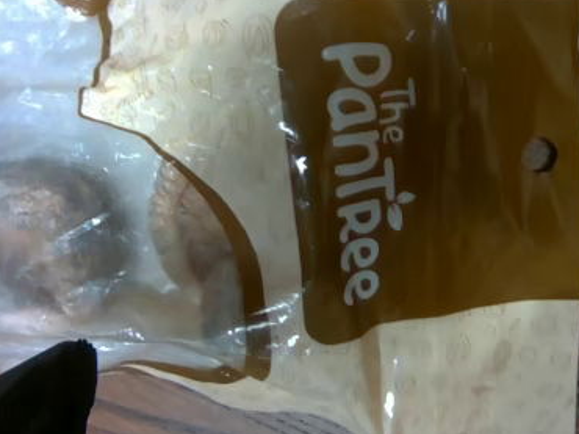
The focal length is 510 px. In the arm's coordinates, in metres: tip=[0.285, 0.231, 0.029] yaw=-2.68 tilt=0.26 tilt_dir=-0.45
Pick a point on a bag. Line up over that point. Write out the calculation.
Bag: at (309, 173)
Spot straight below the gripper: (350, 337)
Gap right in the image ≈ -0.008 m
Gap up in the image ≈ 0.036 m
Image right, in the arm's axes = (cos(yaw), sin(yaw)) = (cos(-2.68), sin(-2.68)) = (-0.895, -0.445)
Image up, in the arm's axes = (-sin(yaw), cos(yaw)) = (0.445, -0.895)
Move = gap right · image right + gap up · image up = -0.008 · (-0.895, -0.445) + 0.036 · (0.445, -0.895) = (0.023, -0.029) m
Goal = tip + move = (0.285, 0.231) + (0.023, -0.029) = (0.308, 0.202) m
Length of the move = √(0.023² + (-0.029)²) = 0.037 m
Lined up to begin with (within 0.02 m)? 0.037 ≥ 0.02, so no
